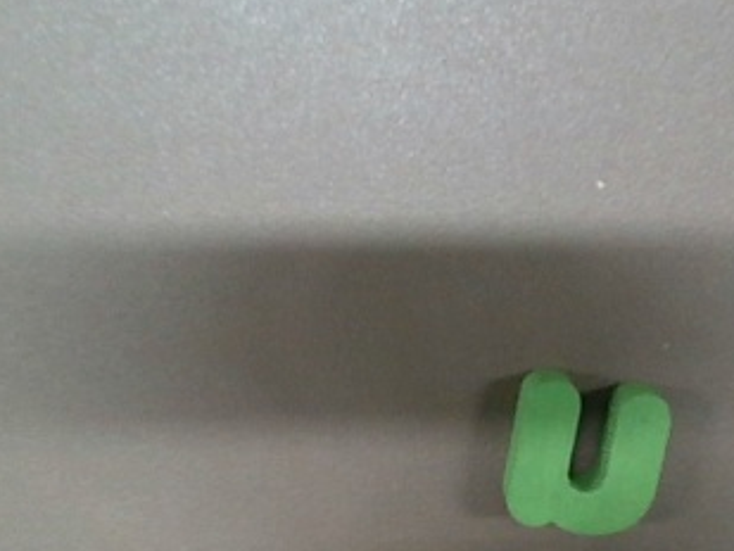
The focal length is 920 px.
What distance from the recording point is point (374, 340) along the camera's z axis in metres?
0.146

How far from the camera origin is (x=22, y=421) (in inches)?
5.92

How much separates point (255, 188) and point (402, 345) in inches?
1.31

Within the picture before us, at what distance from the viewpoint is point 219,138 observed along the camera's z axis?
0.142 m

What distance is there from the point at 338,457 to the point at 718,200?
0.073 m

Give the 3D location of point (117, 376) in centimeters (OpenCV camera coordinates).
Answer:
(-3.9, 1.6, 14.9)

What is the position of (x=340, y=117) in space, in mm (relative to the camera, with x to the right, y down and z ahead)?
(-4, -24, 141)

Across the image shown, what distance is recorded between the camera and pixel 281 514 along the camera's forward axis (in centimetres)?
15.1

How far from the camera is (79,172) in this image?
0.472 ft

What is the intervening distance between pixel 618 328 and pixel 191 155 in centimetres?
7.2

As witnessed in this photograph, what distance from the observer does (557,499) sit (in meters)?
0.142

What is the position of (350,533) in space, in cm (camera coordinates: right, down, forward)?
(-0.3, 4.2, 15.1)

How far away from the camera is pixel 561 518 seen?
0.468 ft

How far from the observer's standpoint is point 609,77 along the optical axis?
138mm

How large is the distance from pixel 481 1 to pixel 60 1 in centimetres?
6.2

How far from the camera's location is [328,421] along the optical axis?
148mm

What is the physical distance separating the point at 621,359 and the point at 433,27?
0.060 m

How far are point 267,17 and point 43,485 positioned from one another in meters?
0.082
